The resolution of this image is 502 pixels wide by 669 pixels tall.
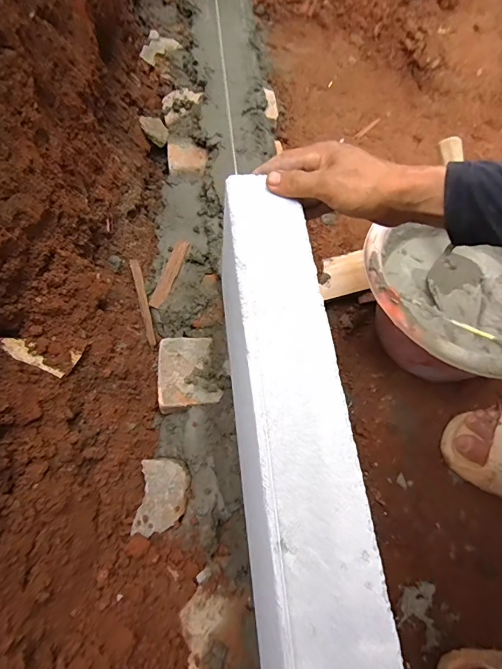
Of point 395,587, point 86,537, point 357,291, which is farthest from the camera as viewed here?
point 357,291

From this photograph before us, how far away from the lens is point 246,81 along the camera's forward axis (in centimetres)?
81.2

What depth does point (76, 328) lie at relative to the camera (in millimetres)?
492

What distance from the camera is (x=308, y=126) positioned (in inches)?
35.75

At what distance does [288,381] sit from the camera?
31.6 cm

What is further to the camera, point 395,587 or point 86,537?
point 395,587

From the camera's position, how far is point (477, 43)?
0.90 m

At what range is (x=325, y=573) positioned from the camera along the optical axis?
260 mm

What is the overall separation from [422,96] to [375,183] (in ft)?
2.44

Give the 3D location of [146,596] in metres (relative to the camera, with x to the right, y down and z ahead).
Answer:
(-0.115, 0.289, 0.439)

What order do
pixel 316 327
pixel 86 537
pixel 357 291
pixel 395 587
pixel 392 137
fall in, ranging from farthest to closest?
pixel 392 137 > pixel 357 291 > pixel 395 587 > pixel 86 537 > pixel 316 327

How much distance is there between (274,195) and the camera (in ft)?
1.29

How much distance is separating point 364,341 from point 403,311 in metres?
0.20

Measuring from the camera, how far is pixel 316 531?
271 mm

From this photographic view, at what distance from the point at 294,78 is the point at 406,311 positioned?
73.4 cm

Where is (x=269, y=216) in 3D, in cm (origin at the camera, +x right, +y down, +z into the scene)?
(1.8, -11.5, 38.6)

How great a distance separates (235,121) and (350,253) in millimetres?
335

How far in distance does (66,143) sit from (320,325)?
40.4 centimetres

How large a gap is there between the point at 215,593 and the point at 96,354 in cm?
31.7

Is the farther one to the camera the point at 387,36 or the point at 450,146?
the point at 387,36

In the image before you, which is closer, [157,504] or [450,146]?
[157,504]

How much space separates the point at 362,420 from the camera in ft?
2.00

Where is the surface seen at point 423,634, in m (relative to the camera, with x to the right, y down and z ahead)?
(0.219, 0.382, 0.504)
